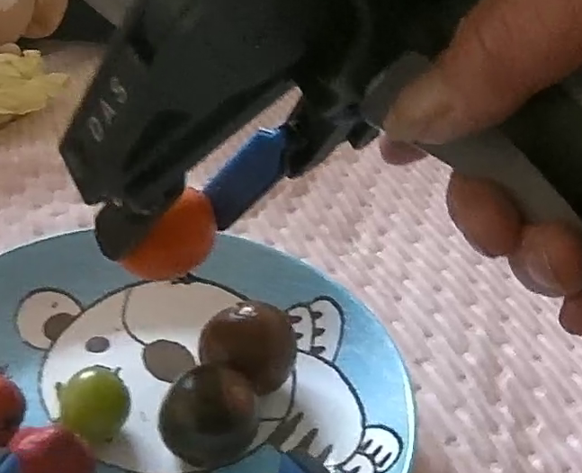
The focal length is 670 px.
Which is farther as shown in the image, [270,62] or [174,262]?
[174,262]

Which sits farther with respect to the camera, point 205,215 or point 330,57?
point 205,215

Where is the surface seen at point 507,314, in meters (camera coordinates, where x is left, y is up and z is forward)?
(-0.115, -0.038, 0.336)

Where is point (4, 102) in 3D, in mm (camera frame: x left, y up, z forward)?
(182, 91, 400)

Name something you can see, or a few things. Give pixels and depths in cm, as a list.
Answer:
- red fruit (53, 469): 19.5 cm

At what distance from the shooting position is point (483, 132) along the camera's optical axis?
141 millimetres

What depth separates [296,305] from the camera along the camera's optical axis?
0.298 m

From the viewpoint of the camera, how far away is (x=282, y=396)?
0.885 ft

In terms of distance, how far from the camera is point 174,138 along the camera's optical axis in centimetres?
16.1

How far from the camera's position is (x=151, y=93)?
140 mm

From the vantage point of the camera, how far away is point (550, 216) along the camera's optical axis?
136 mm

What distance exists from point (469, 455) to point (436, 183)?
228 mm

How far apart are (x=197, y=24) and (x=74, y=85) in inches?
16.26

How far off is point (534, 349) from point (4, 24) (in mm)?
446

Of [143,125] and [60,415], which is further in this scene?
[60,415]

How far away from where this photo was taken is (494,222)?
0.473 ft

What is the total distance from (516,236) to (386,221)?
254mm

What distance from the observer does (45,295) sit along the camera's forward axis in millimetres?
288
